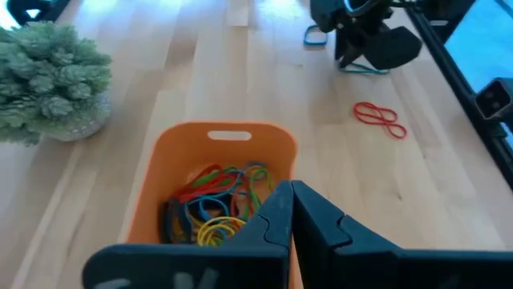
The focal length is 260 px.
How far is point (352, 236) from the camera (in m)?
0.062
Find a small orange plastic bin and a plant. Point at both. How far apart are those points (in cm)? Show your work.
Small orange plastic bin: pixel (186, 151), depth ≈ 29.1 cm
Plant: pixel (54, 67), depth ≈ 27.1 cm
Difference in the image plane ≈ 16.1 cm
Depth difference = 29.1 - 27.1 = 2.0 cm
Straight-line distance = √(difference in the image plane² + depth difference²) = √(16.1² + 2.0²) = 16.2 cm
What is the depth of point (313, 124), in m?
0.370
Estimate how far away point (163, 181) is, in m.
0.267
